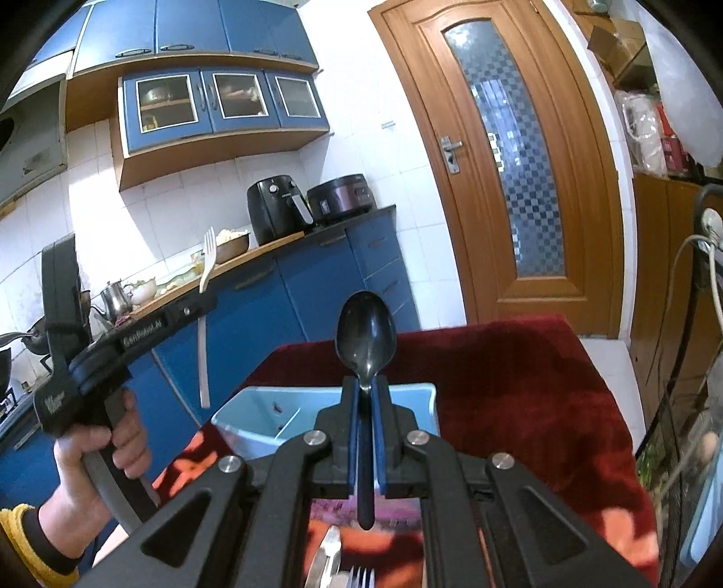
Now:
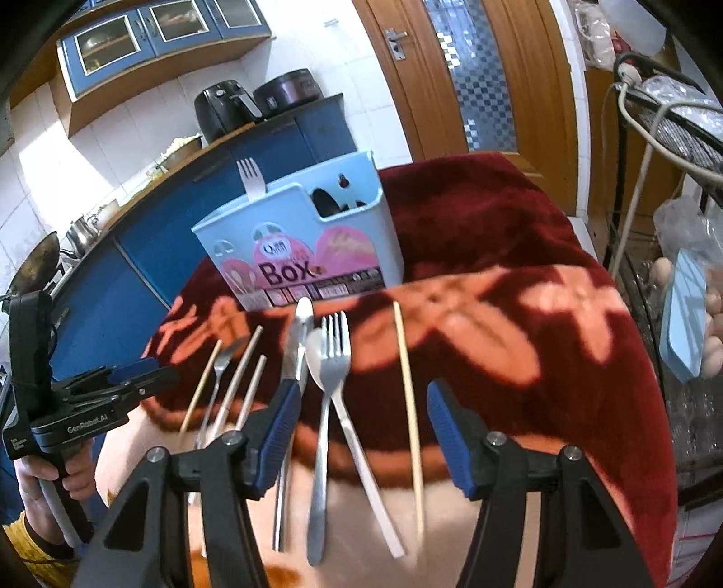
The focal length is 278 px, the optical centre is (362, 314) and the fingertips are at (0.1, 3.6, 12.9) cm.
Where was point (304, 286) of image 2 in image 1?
[335, 511]
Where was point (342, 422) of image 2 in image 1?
out of view
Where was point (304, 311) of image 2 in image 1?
[331, 547]
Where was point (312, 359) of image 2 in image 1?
out of view
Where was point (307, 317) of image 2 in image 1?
[333, 553]
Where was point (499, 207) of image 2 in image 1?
[562, 428]
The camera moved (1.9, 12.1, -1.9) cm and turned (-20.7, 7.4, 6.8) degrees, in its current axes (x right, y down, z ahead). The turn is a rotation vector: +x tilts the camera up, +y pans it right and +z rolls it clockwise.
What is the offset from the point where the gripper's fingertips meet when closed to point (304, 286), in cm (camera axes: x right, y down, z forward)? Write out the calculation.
In image 1: (335, 511)
Lens distortion: too large to triangulate
Estimated depth ≈ 25.4 cm
Right of the camera = (x - centre x) · depth / focal length = (304 - 362) · 25.4 / 278 = -5.3 cm
Down from the camera = (y - centre y) · depth / focal length = (286 - 314) · 25.4 / 278 = -2.6 cm
Offset = (right, down, depth) - fingertips = (-5.3, -2.6, 25.4) - (0.1, 3.6, 12.9) = (-5.4, -6.2, 12.5) cm
Between the fingers? no
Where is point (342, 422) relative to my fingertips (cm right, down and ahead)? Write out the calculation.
In image 1: out of view, so can't triangulate
Estimated depth ≈ 15.7 cm
Right of the camera ≈ -1.2 cm
Down from the camera ≈ 6.4 cm
Offset = (right, down, depth) - fingertips = (-1.2, 6.4, 15.7) - (0.1, 3.6, 12.9) = (-1.3, 2.8, 2.8) cm
Between the fingers? no
